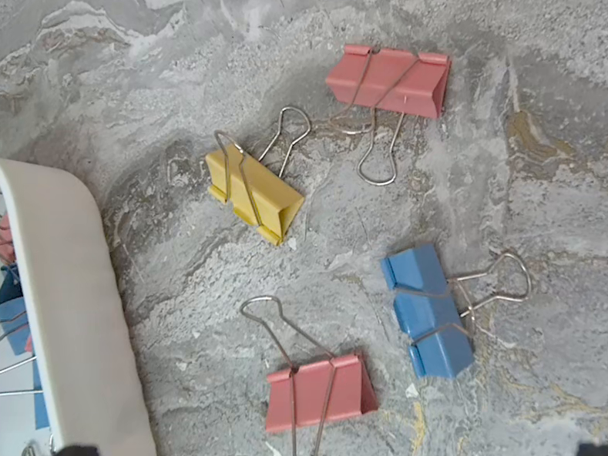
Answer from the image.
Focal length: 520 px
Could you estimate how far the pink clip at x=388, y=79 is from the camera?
Around 9.1 inches.
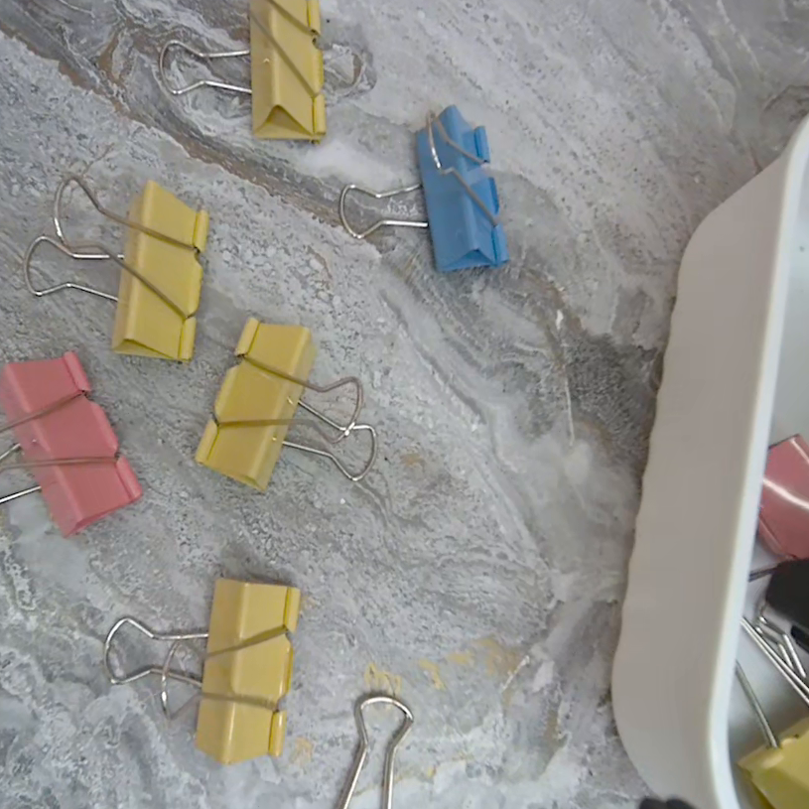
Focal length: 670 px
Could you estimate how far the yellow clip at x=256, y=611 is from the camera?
Around 8.2 inches.
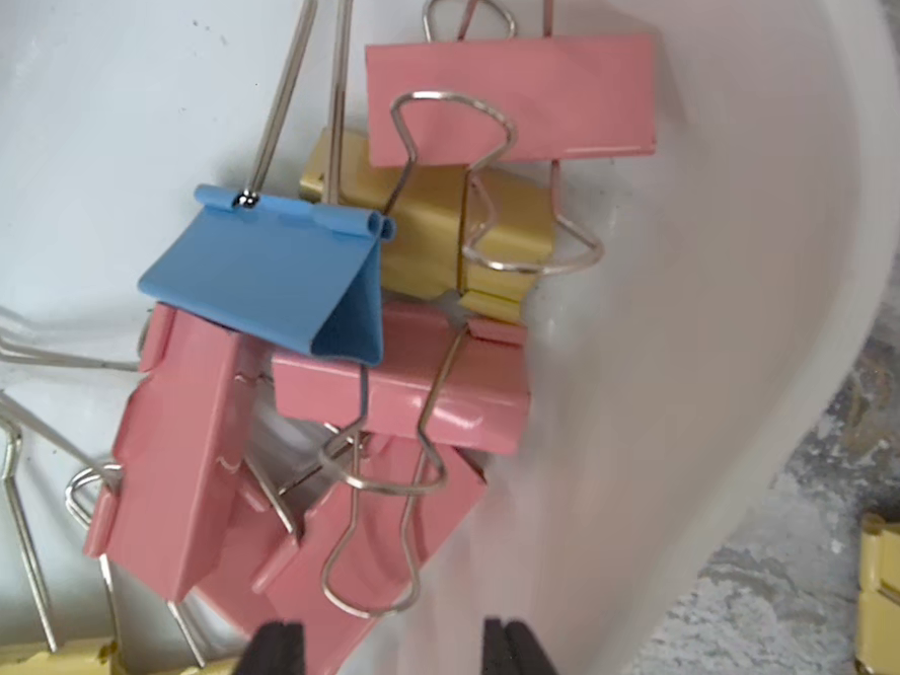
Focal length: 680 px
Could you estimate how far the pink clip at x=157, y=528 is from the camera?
Around 5.5 inches.
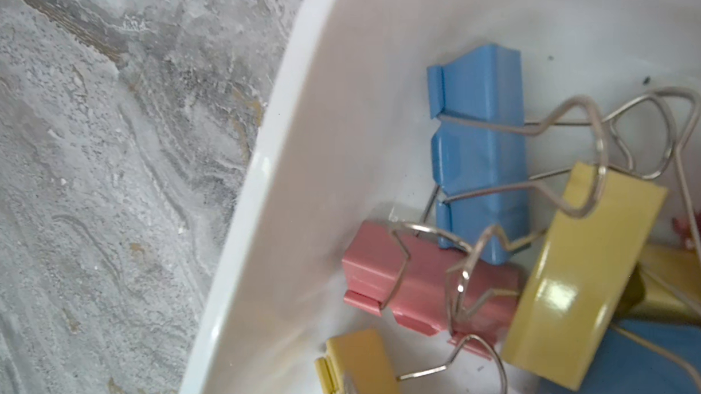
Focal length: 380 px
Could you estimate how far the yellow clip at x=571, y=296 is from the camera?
Around 3.6 inches.
